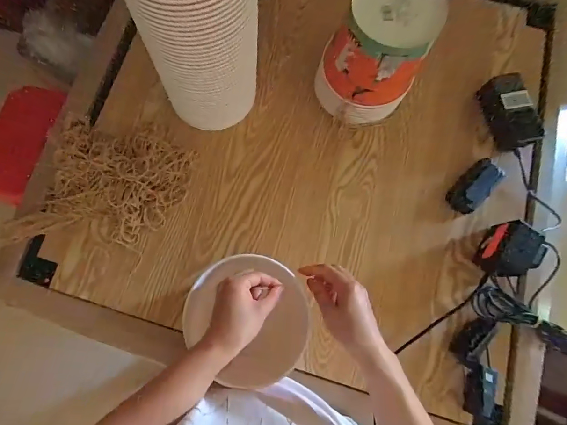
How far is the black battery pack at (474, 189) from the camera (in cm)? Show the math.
Edges: (495, 164), (452, 209)
True size ≈ 11.1 cm
Size in the image = √((495 − 452)² + (209 − 164)²) = 62 px
Focal length ≈ 340 px
Distance from the camera = focal length × true size ÷ size in the image = 340 × 11.1 ÷ 62 = 60.9 cm
